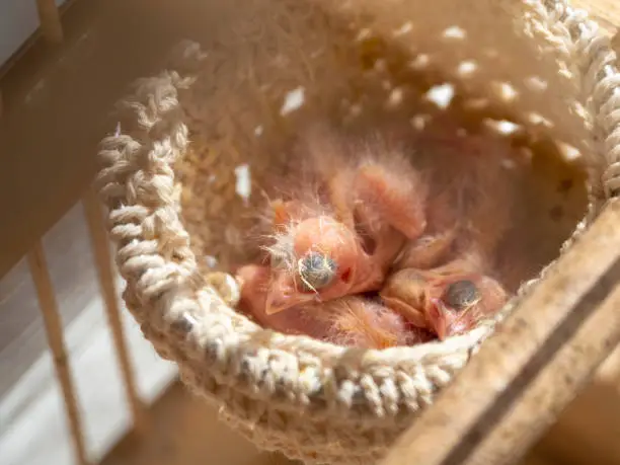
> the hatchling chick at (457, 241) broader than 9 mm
yes
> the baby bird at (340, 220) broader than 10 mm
yes
